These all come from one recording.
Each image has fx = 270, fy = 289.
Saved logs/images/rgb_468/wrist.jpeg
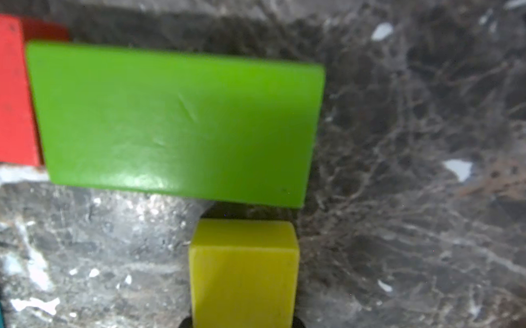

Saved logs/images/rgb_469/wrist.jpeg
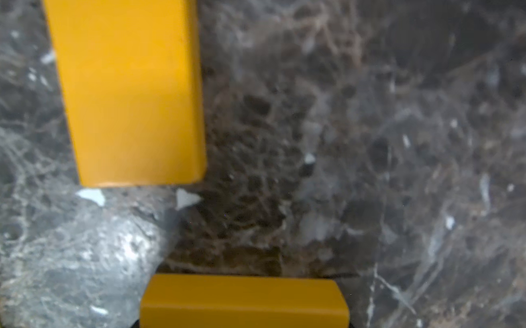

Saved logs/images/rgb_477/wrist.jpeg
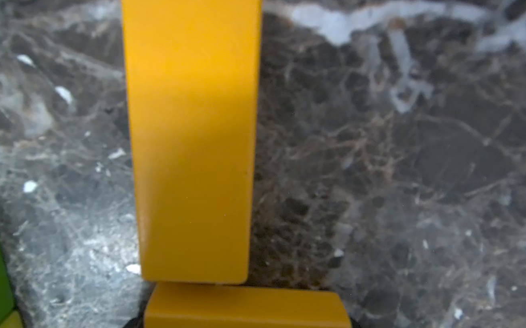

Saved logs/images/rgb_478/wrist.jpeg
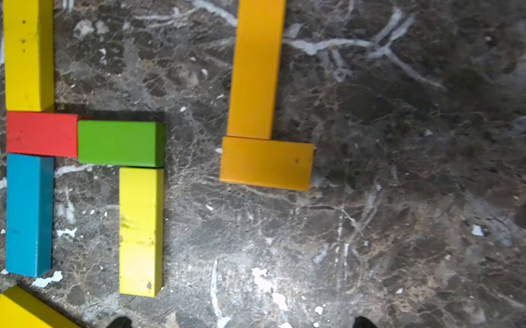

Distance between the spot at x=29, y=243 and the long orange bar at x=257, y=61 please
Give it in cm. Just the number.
21.5
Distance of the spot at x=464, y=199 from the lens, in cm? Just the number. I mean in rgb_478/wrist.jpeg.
18.8
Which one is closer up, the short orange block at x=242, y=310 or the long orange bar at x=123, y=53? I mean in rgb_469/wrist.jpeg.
long orange bar
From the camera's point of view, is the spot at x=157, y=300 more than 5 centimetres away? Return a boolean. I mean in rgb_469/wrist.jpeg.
True
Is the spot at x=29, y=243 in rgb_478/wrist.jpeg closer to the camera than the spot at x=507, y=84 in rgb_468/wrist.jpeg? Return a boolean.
False
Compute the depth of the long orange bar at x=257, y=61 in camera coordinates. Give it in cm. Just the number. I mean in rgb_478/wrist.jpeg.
17.5
